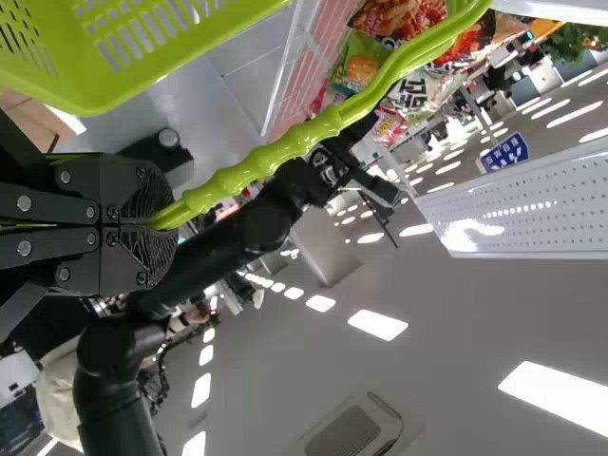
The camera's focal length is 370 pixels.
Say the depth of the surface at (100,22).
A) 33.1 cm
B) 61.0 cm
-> A
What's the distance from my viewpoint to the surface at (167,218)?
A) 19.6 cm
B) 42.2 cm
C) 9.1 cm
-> A
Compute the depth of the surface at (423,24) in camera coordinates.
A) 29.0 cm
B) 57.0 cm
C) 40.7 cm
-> B
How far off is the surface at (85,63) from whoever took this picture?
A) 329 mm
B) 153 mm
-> A
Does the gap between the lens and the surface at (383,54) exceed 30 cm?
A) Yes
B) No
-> A
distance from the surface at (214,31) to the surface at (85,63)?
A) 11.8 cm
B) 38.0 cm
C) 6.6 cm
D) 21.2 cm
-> A
